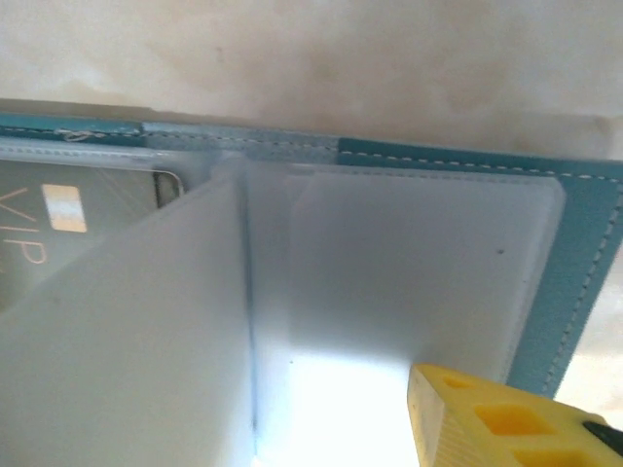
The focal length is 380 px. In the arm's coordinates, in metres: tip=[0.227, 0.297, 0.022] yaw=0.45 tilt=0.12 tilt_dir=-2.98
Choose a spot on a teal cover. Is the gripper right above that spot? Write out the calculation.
Teal cover: pixel (584, 282)
Where the gripper would land: (315, 372)
Offset right in the picture ≈ 0.062 m
Offset up in the picture ≈ 0.025 m
Picture right, in the arm's axes = (cos(yaw), sin(yaw)) = (cos(0.45), sin(0.45)) = (0.900, 0.435)
Picture up, in the arm's axes = (-sin(yaw), cos(yaw)) = (-0.435, 0.900)
Move = offset right × picture right + offset up × picture up = 0.062 × (0.900, 0.435) + 0.025 × (-0.435, 0.900) = (0.045, 0.049) m
Target = tip + move = (0.227, 0.297) + (0.045, 0.049) = (0.272, 0.346) m
Length of the move = √(0.045² + 0.049²) = 0.067 m
Lined up (within 0.02 m)? 0.067 ≥ 0.02, so no
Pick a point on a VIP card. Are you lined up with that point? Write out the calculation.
VIP card: pixel (58, 219)
Where the gripper would land: (315, 372)
Offset right in the picture ≈ -0.060 m
Offset up in the picture ≈ 0.039 m
Picture right, in the arm's axes = (cos(yaw), sin(yaw)) = (cos(0.45), sin(0.45)) = (0.900, 0.435)
Picture up, in the arm's axes = (-sin(yaw), cos(yaw)) = (-0.435, 0.900)
Move = offset right × picture right + offset up × picture up = -0.060 × (0.900, 0.435) + 0.039 × (-0.435, 0.900) = (-0.071, 0.009) m
Target = tip + move = (0.227, 0.297) + (-0.071, 0.009) = (0.156, 0.306) m
Length of the move = √((-0.071)² + 0.009²) = 0.072 m
Lined up (within 0.02 m)? 0.072 ≥ 0.02, so no
